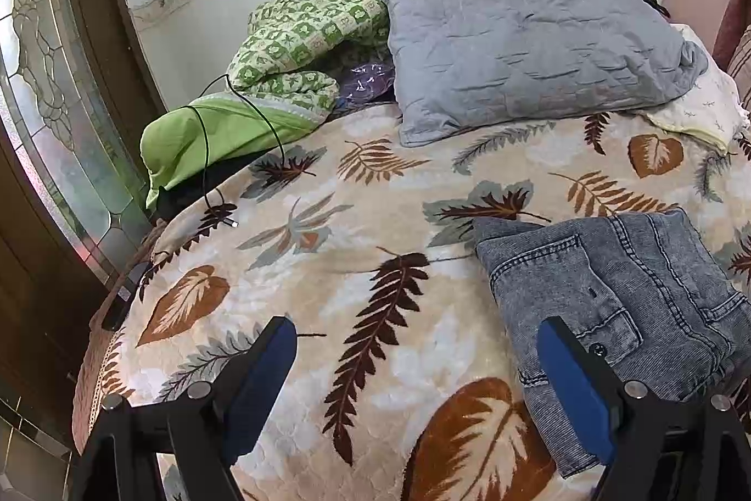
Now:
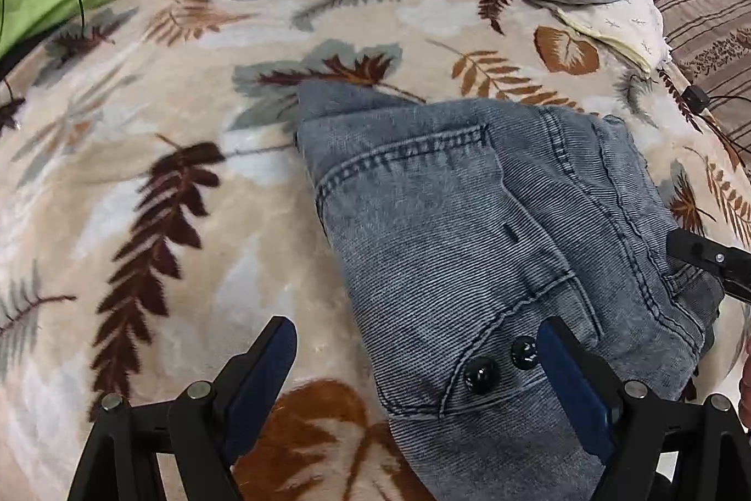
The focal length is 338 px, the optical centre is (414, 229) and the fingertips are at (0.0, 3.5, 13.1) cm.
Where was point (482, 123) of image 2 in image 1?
[576, 234]
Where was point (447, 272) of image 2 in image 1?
[556, 312]
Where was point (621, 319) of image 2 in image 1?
[657, 333]
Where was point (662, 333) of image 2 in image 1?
[691, 342]
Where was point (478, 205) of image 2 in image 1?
[575, 280]
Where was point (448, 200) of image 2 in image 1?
[558, 278]
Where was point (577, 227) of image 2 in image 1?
[630, 284]
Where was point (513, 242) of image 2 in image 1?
[593, 297]
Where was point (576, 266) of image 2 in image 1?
[627, 305]
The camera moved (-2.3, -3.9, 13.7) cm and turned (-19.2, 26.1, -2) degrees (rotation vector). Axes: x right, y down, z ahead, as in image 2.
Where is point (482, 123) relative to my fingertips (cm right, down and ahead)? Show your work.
In image 1: (576, 234)
Lens distortion: too large to triangulate
Depth by eye: about 16.4 cm
Right of the camera: about 3.5 cm
Down from the camera: about -5.4 cm
From the fingertips = (right, down, depth) - fingertips = (3.5, -5.4, 16.4) - (0.0, 3.5, 13.1) = (3.5, -8.9, 3.3) cm
Is that point where the fingertips would close? no
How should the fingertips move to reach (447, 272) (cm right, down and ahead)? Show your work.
In image 1: (556, 312)
Lens distortion: too large to triangulate
Depth by eye: about 13.4 cm
Right of the camera = (x - centre x) * depth / focal length = (447 - 414) * 13.4 / 338 = 1.3 cm
Down from the camera = (y - centre y) * depth / focal length = (272 - 229) * 13.4 / 338 = 1.7 cm
From the fingertips = (right, down, depth) - fingertips = (1.3, 1.7, 13.4) - (0.0, 3.5, 13.1) = (1.3, -1.8, 0.3) cm
Is that point where the fingertips would close? maybe
